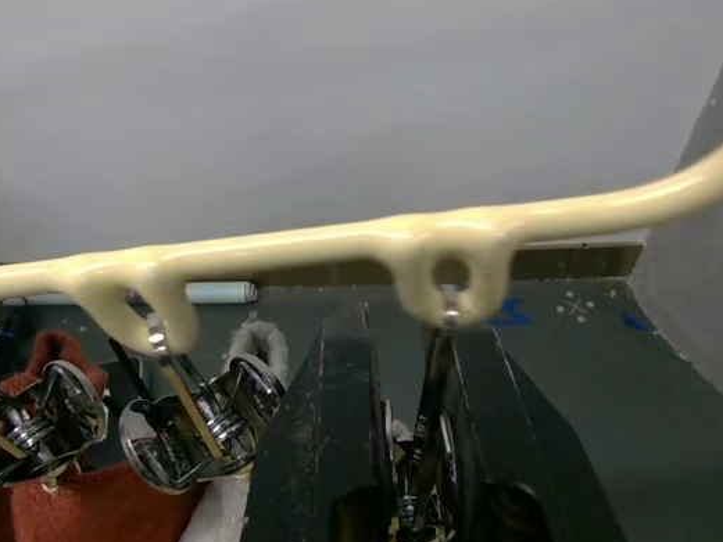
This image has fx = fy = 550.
I want to know how far the point at (460, 265) is from the camera. Measure in inches.
Answer: About 2.9 inches.
camera to the point at (188, 309) distance pls
Measure in inches.
Answer: About 3.2 inches.
For this image, determine the depth of the point at (713, 197). Measure in inches.
Answer: About 3.0 inches.
Find the distance between the point at (478, 241) and the camera. Measure in inches.
Answer: About 2.8 inches.
How far off is the point at (512, 239) from whoever took this picture? Measure in inches.
Answer: About 2.8 inches.
Give the depth of the point at (664, 219) relative to the camera. Measure in inches.
Answer: About 3.0 inches.
Does the point at (168, 325) lie beyond 2 inches of the camera?
Answer: Yes.
